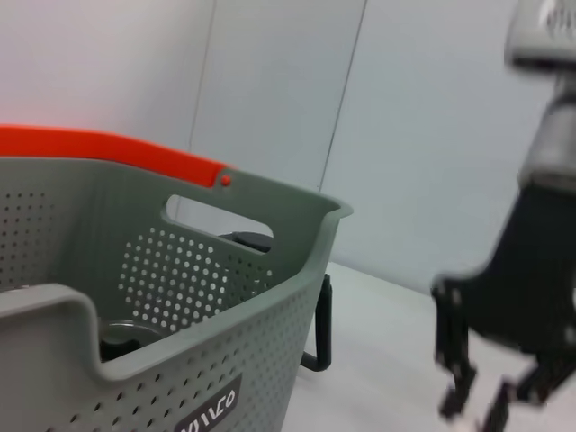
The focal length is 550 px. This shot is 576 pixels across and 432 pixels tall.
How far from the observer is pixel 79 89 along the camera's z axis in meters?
0.465

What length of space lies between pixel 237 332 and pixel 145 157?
261 mm

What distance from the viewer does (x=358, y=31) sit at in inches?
34.57

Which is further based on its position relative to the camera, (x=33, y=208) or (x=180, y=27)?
(x=180, y=27)

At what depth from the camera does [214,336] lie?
9.25 inches

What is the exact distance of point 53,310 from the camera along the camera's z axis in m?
0.158

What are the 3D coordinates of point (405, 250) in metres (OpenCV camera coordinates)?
(0.200, 0.051, 0.889)

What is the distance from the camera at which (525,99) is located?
789 millimetres

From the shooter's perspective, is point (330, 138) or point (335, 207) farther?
point (330, 138)

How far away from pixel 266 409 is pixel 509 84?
645mm

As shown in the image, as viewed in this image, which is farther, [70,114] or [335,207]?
[70,114]

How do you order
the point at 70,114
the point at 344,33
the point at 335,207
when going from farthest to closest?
1. the point at 344,33
2. the point at 70,114
3. the point at 335,207

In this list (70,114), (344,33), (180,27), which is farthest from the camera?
(344,33)

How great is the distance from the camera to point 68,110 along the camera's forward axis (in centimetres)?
46.1

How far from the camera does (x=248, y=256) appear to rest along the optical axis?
0.454 metres

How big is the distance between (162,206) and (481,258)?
54.6 cm

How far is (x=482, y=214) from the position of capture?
0.831 metres

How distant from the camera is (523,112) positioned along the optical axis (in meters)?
0.792

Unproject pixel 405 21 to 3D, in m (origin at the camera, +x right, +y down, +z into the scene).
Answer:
(0.190, -0.305, 0.850)

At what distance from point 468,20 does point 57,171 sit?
2.085 feet

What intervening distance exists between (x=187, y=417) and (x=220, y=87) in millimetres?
460

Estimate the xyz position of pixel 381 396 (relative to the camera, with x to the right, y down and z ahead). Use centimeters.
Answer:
(9.3, 16.7, 52.0)

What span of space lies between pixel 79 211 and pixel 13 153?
0.080m
